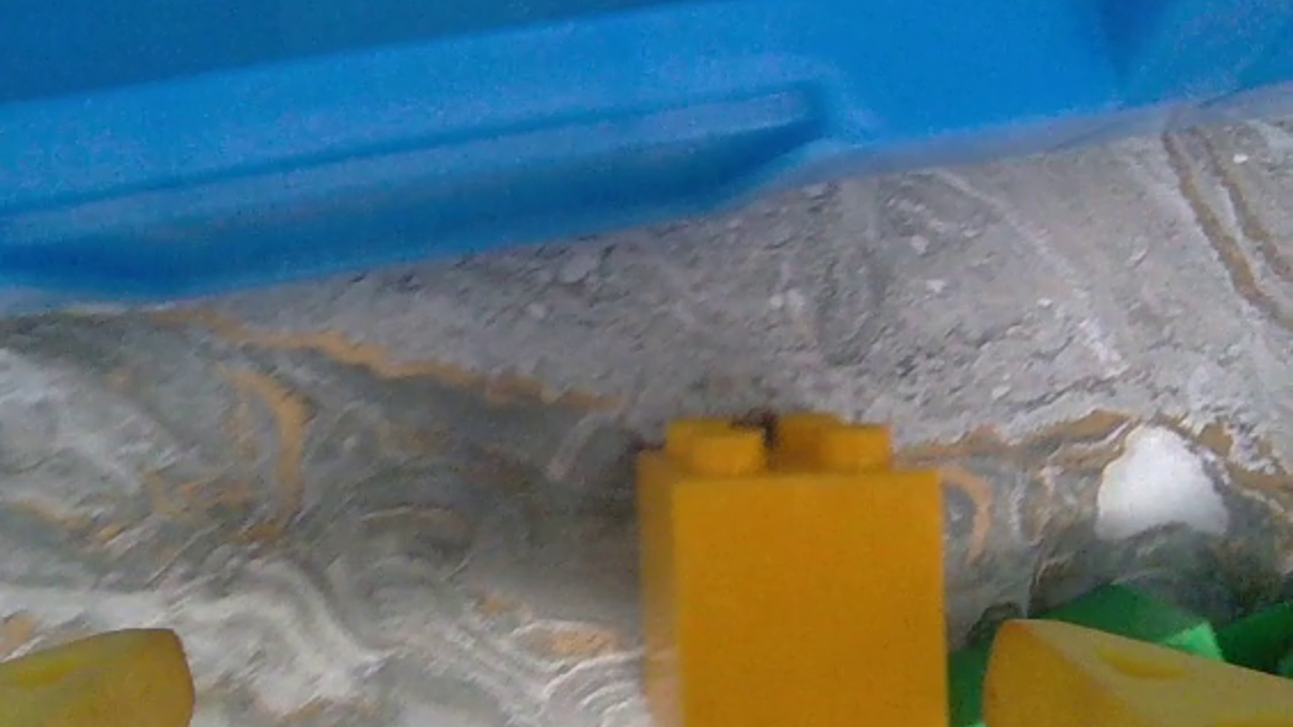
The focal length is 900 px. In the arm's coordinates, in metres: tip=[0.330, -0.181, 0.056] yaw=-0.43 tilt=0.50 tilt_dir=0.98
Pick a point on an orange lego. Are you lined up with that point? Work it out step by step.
Orange lego: pixel (792, 549)
Going straight down, the gripper lands at: (560, 587)
Gap right in the picture ≈ 0.025 m
Gap up in the picture ≈ 0.011 m
Picture right, in the arm's axes = (cos(yaw), sin(yaw)) = (cos(-0.43), sin(-0.43)) = (0.909, -0.417)
Picture up, in the arm's axes = (-sin(yaw), cos(yaw)) = (0.417, 0.909)
Move = gap right × picture right + gap up × picture up = 0.025 × (0.909, -0.417) + 0.011 × (0.417, 0.909) = (0.027, 0.000) m
Target = tip + move = (0.330, -0.181) + (0.027, 0.000) = (0.357, -0.181) m
Distance to move = √(0.027² + 0.000²) = 0.027 m
Lined up (within 0.02 m)? 0.027 ≥ 0.02, so no
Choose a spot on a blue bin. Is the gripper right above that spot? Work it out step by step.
Blue bin: pixel (170, 40)
Going straight down, the gripper lands at: (560, 587)
Gap right in the picture ≈ -0.055 m
Gap up in the picture ≈ 0.079 m
Picture right, in the arm's axes = (cos(yaw), sin(yaw)) = (cos(-0.43), sin(-0.43)) = (0.909, -0.417)
Picture up, in the arm's axes = (-sin(yaw), cos(yaw)) = (0.417, 0.909)
Move = gap right × picture right + gap up × picture up = -0.055 × (0.909, -0.417) + 0.079 × (0.417, 0.909) = (-0.017, 0.095) m
Target = tip + move = (0.330, -0.181) + (-0.017, 0.095) = (0.313, -0.086) m
Distance to move = √((-0.017)² + 0.095²) = 0.097 m
Lined up (within 0.02 m)? 0.097 ≥ 0.02, so no
